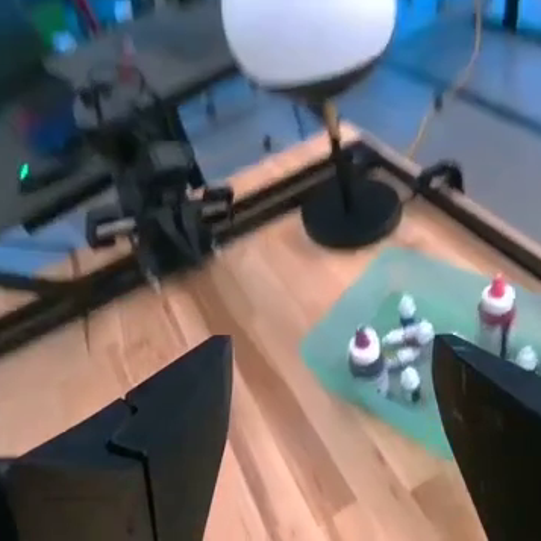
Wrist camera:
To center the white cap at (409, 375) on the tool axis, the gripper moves 11.6 cm to the right and 22.9 cm down.
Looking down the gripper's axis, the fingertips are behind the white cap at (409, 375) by 35.1 cm.
